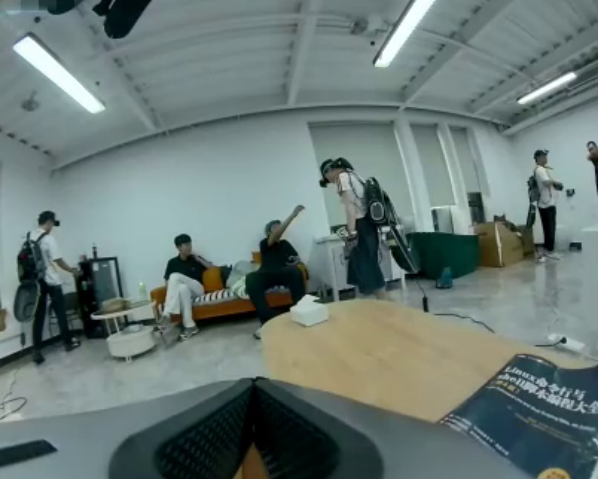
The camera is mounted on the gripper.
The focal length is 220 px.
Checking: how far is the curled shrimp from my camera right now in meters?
no curled shrimp visible
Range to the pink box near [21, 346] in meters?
no pink box in this image
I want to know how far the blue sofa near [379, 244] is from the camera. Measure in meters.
not in frame
Give a pixel on a white box, and its distance along the optical axis in meters.
[308, 313], 0.71 metres
